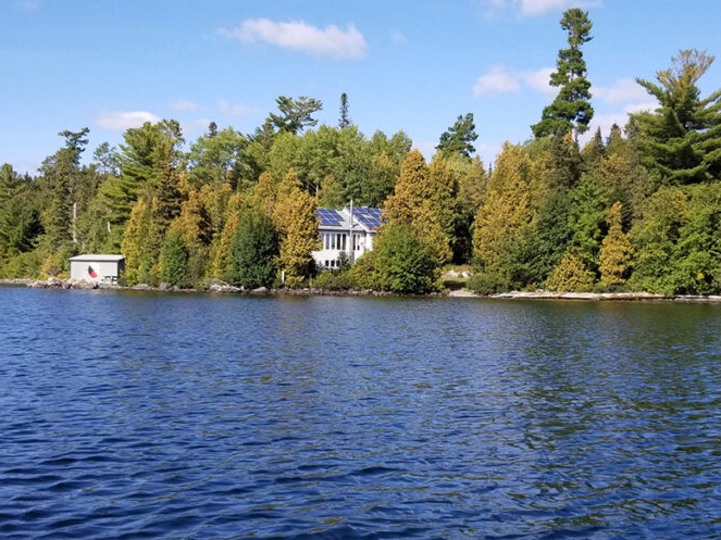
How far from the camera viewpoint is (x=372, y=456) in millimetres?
15606

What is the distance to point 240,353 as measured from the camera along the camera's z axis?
32.0 meters

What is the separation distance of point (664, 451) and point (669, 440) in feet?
3.82

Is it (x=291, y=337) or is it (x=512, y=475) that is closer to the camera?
(x=512, y=475)

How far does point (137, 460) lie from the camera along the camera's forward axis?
48.5 ft

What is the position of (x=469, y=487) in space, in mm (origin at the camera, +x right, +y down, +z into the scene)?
(1796, 3614, 13711)

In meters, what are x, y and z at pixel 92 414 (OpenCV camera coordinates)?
(-6.29, 3.40, 18.96)

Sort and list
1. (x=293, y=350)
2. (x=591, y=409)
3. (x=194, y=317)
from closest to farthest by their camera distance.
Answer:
1. (x=591, y=409)
2. (x=293, y=350)
3. (x=194, y=317)

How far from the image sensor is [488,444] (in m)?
17.0

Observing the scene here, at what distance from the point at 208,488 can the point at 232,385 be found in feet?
35.8

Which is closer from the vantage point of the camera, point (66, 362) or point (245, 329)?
point (66, 362)

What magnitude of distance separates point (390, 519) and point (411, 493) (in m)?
1.37

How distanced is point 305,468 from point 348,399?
732 cm

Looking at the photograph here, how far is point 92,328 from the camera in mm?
43538

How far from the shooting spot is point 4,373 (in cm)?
2547

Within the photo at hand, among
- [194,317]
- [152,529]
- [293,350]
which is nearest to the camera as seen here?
[152,529]

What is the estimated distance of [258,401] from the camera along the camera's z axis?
69.8ft

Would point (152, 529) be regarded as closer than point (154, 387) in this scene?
Yes

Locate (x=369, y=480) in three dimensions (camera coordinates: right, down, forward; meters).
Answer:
(0.14, 3.58, 13.89)

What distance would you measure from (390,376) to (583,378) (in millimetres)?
6425

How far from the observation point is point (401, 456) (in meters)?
15.6

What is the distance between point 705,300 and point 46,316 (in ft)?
194

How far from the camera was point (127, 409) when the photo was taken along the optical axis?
19730mm
